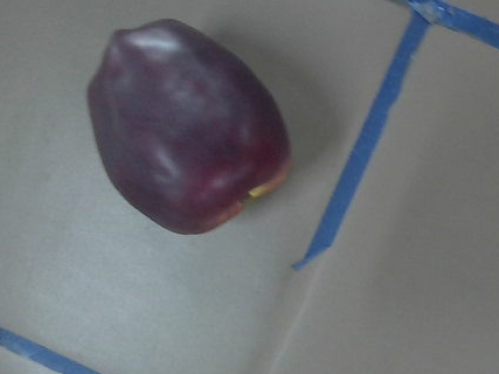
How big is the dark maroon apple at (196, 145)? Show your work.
Real size ≈ 9.1 cm
Edges: (118, 31), (240, 210)
Size in the image = √((240 − 118)² + (210 − 31)²) = 217 px
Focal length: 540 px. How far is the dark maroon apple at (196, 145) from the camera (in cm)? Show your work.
Depth = focal length × real size ÷ size in the image = 540 × 9.1 ÷ 217 = 22.6 cm
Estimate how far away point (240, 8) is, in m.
0.260
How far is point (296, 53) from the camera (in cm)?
25.9
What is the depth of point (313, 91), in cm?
26.0
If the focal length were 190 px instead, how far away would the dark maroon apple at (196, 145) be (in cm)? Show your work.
Depth = focal length × real size ÷ size in the image = 190 × 9.1 ÷ 217 = 8.0 cm
